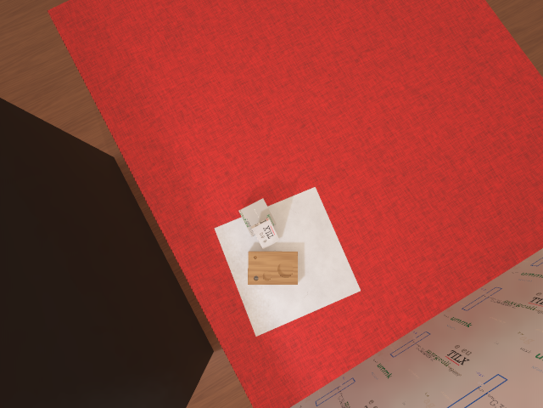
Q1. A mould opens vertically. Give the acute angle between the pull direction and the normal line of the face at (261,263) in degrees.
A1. 1 deg

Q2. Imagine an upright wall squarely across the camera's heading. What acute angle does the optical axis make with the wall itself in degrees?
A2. 7 deg

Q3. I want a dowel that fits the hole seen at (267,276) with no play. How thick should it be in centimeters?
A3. 2.0 cm

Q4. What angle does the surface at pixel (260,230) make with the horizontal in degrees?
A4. 45 deg

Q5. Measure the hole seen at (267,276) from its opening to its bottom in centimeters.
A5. 0.3 cm

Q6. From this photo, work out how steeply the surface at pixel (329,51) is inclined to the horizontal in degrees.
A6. 0 deg

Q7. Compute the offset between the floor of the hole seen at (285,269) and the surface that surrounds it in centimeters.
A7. 0.5 cm

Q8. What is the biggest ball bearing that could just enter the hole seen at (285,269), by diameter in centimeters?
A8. 3.6 cm

